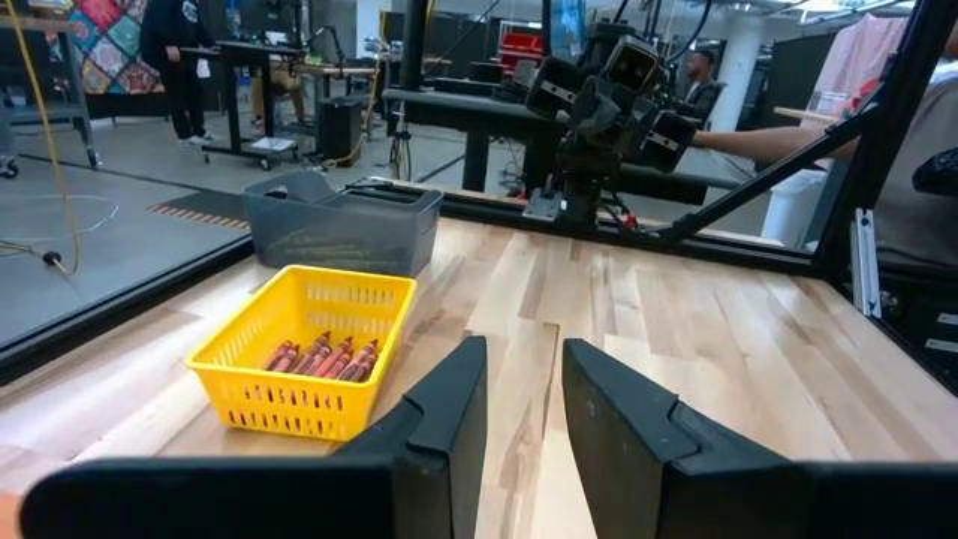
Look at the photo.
If someone accidentally deleted half the image and the part of the grey bin near (327,229) survived, which half went, left or right?
1: right
2: left
1

If a curtain were drawn across the photo starting from the left edge, would the grey bin near (327,229) be hidden before the centre is?
1: yes
2: no
1

